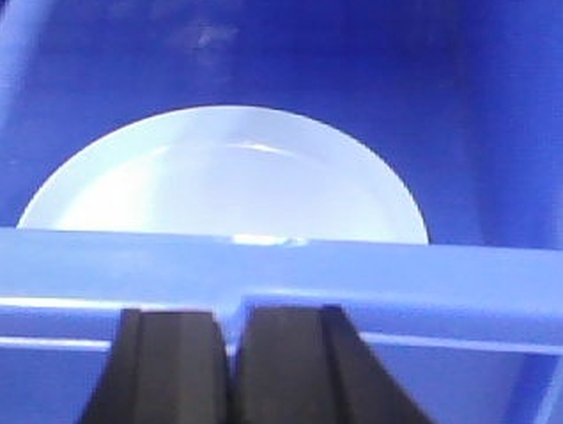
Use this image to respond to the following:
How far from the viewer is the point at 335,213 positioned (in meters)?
0.421

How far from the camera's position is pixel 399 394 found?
9.2 centimetres

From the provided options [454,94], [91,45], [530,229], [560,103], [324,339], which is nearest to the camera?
[324,339]

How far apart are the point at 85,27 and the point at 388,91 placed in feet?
0.648

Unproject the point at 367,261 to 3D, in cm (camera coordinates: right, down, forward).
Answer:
(1.9, 1.1, 20.1)

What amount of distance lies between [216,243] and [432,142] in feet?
0.907

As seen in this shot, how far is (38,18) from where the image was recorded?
0.549 meters

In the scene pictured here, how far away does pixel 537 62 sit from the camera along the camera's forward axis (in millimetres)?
336

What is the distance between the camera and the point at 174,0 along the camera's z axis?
55.9cm

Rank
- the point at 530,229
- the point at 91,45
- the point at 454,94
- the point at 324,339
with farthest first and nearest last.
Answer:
the point at 91,45 > the point at 454,94 > the point at 530,229 > the point at 324,339

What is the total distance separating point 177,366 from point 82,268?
108mm

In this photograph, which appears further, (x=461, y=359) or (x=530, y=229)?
(x=530, y=229)

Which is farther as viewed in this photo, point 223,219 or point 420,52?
point 420,52

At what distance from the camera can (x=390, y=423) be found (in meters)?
0.087

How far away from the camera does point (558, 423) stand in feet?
0.793

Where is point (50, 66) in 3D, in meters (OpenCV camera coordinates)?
(-0.139, -0.087, 0.515)

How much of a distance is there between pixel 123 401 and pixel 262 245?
0.113 meters

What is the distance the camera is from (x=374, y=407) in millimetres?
90

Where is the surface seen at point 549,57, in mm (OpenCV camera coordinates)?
(96, -56, 319)

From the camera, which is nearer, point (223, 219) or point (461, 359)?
point (461, 359)

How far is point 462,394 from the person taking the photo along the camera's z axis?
0.236 m

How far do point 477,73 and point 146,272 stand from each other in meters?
0.298

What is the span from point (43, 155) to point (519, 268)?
32.0 cm
